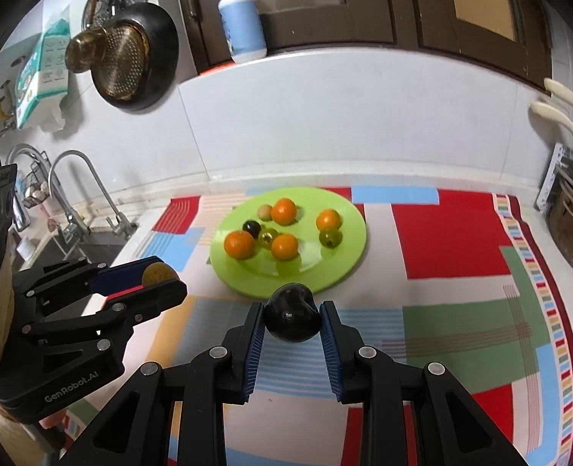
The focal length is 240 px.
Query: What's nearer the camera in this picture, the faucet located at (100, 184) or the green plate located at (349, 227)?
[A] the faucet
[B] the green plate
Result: B
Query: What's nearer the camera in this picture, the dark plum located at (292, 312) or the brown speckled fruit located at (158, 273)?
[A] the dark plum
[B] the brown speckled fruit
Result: A
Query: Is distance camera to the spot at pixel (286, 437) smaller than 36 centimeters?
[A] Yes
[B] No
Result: A
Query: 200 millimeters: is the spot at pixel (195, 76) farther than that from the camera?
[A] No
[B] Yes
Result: B
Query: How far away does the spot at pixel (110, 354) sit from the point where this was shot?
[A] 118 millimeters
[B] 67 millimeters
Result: B
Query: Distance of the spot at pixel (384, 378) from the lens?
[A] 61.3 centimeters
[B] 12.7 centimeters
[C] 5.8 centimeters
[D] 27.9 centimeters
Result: C
